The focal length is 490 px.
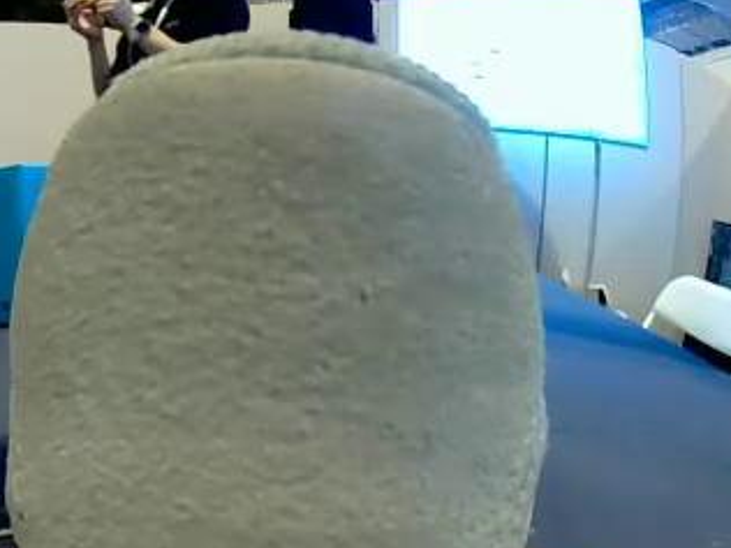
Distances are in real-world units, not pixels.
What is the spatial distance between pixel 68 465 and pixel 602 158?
8.147 feet

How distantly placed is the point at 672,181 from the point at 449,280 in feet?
8.874

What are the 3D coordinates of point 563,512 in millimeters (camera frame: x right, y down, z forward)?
(84, 90, 169)

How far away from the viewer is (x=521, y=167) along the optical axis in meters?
2.230

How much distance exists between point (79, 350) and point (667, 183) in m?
2.711

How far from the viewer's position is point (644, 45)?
4.912 ft

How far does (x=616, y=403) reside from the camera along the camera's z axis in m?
0.288

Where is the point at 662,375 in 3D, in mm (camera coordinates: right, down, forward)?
(258, 73, 358)

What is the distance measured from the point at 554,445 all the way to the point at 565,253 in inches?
84.50

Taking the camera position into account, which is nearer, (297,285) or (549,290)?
(297,285)

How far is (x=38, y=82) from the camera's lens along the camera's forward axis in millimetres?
2054

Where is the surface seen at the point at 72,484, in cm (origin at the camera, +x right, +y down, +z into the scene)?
(-2.9, 2.0, 3.9)

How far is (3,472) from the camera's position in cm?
14.9

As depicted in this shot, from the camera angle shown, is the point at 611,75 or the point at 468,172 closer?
the point at 468,172

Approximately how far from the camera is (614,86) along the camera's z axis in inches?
62.85

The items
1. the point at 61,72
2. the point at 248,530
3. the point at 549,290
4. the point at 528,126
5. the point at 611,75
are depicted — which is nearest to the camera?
the point at 248,530

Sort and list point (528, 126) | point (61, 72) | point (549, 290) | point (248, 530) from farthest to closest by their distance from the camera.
point (61, 72) > point (528, 126) > point (549, 290) > point (248, 530)

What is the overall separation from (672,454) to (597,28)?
6.171ft

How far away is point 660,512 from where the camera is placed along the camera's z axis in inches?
6.63

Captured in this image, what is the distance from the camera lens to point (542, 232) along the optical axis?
223.7 centimetres

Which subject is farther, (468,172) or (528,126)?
(528,126)

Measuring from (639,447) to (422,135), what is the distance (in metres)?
0.254

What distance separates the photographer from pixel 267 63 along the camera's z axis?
0.160 feet
